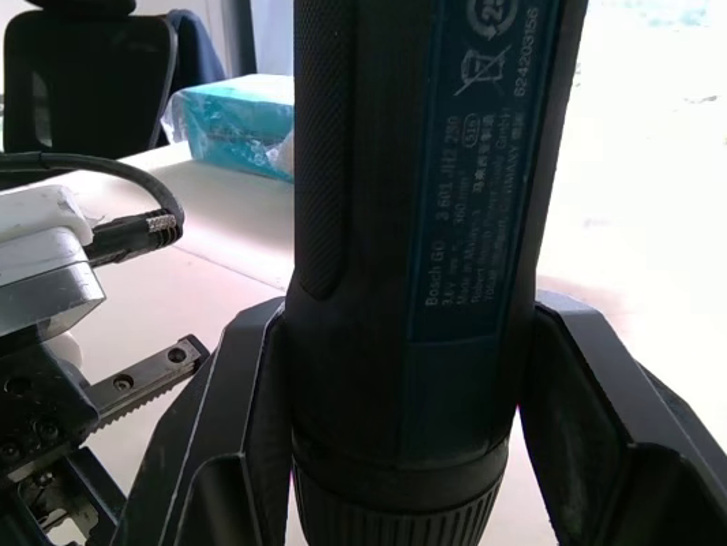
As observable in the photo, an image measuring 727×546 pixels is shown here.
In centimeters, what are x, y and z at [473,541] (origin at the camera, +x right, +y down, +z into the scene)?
(1.9, 4.5, 8.9)

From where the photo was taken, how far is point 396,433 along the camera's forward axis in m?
0.074

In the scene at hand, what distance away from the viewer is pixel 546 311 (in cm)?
7.6

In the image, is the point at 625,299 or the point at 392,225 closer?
the point at 392,225

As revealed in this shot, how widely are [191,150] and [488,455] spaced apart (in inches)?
28.12

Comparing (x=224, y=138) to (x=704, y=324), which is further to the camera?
(x=224, y=138)

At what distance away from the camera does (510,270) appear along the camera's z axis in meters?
0.067

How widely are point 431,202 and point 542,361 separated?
0.030m

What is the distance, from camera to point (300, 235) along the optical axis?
0.072 metres

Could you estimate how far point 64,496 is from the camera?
0.129m

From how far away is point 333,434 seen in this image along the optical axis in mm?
77

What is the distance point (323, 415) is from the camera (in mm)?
77

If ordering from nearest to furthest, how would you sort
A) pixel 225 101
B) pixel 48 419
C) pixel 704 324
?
pixel 48 419
pixel 704 324
pixel 225 101

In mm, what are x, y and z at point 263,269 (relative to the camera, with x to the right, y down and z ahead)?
(-83, -3, 441)

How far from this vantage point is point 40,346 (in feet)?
0.430

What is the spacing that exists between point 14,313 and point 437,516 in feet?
0.279

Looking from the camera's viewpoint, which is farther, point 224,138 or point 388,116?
point 224,138

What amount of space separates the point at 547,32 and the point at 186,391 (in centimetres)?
6.0

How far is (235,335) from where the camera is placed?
0.075m

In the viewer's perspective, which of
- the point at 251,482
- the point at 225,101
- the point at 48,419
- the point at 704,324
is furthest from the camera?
the point at 225,101

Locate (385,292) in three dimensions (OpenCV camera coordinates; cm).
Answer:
(0.3, 0.2, 6.6)

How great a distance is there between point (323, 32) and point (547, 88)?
2.6cm
